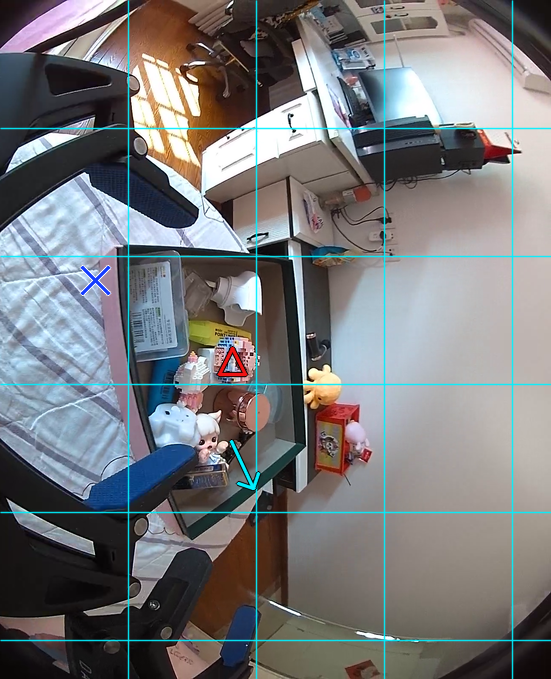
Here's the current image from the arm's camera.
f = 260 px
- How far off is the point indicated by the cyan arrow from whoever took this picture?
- Roughly 11.1 inches from the viewpoint.
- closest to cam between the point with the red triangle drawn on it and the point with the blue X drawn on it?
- The point with the blue X drawn on it is the nearer one.
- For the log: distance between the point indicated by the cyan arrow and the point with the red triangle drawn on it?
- ~6.5 inches
